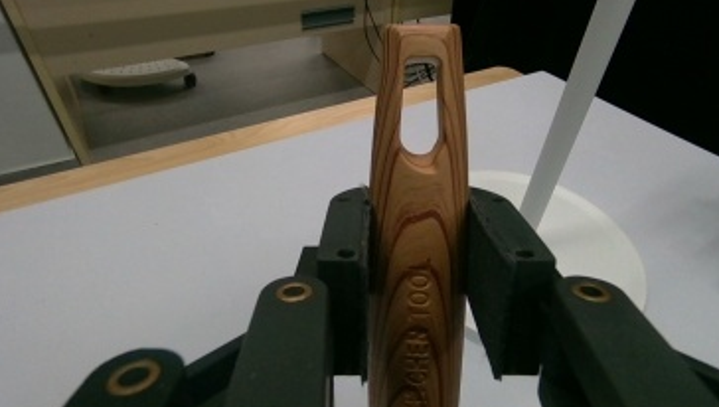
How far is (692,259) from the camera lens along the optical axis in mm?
376

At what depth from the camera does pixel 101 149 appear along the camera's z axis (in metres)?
1.555

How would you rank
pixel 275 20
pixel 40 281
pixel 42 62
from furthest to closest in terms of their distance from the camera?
1. pixel 275 20
2. pixel 42 62
3. pixel 40 281

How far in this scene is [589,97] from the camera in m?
0.278

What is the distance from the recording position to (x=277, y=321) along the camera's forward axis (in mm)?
64

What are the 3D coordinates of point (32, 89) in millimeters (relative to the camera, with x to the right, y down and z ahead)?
(-917, -319, 1217)

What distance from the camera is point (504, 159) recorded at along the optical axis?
486 mm

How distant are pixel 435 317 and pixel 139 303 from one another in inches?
11.39

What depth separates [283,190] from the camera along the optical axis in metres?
0.425

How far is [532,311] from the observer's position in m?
0.076

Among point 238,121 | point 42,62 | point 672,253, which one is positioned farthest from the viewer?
point 238,121

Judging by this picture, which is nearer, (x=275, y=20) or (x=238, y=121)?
(x=275, y=20)

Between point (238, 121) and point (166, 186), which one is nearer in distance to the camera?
point (166, 186)

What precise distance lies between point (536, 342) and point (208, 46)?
1536mm

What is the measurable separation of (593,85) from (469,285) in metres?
0.235

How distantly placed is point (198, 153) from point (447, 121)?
1.494 ft

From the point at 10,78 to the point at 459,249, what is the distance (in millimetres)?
1491

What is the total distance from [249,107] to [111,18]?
634 millimetres

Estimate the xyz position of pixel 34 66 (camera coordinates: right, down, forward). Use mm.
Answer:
(-890, -377, 1188)

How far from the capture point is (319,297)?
0.070 metres

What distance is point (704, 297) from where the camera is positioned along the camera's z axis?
0.345 m

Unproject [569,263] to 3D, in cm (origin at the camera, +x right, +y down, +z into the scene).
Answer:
(17.8, 5.1, 35.8)

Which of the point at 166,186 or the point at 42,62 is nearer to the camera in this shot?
the point at 166,186
